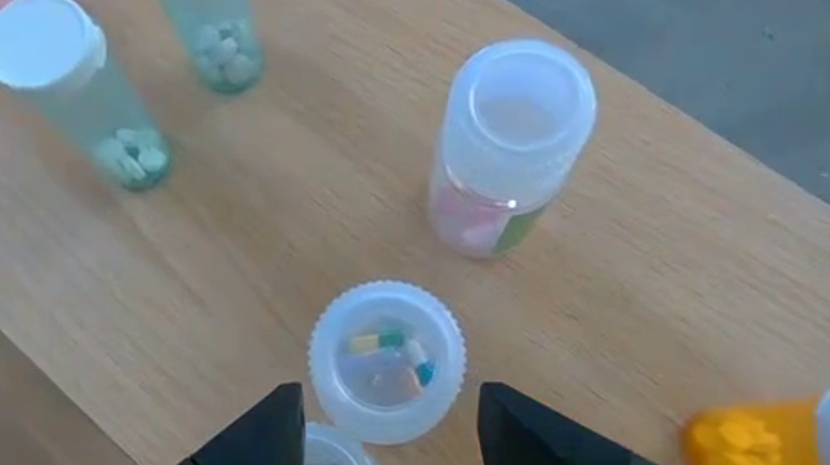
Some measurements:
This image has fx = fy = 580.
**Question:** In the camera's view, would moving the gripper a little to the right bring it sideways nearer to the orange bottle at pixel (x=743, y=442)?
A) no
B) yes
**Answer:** B

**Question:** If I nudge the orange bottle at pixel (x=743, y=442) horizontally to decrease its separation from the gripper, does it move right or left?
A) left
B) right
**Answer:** A

